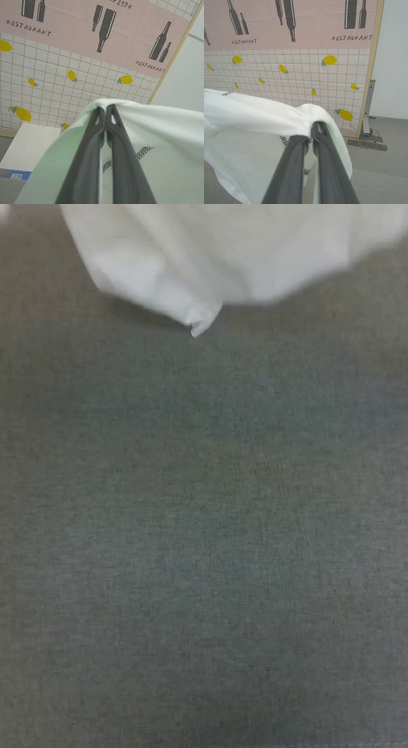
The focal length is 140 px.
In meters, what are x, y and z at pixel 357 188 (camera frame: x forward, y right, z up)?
(0.395, 0.148, -0.246)

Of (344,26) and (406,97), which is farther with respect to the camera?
(406,97)

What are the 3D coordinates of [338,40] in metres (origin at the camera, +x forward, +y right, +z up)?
(0.642, 0.150, 0.282)

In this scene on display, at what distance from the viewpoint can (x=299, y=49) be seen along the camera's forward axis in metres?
0.72

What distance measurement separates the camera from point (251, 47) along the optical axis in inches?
31.42

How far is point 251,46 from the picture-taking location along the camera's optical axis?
79.8 cm

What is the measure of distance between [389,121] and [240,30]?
1116 mm

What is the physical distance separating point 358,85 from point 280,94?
48.8 centimetres

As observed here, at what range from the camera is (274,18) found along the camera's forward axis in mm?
674

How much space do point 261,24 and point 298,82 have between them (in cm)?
35.7

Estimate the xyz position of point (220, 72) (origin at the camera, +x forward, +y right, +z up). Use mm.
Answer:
(998, -612, 208)

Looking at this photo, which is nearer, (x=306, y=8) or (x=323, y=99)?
(x=306, y=8)

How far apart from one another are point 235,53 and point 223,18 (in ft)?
0.63

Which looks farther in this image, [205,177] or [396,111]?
[396,111]

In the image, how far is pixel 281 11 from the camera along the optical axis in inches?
25.40

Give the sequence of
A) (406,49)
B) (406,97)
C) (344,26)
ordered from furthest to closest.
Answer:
(406,97), (406,49), (344,26)

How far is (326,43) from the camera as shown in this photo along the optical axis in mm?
665

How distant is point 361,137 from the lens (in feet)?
3.05

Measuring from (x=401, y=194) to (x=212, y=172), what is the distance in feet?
1.95

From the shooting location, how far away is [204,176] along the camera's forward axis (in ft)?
1.55

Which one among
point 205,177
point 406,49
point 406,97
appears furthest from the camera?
point 406,97

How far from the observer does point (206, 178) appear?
18.26 inches

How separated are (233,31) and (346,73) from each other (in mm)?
664
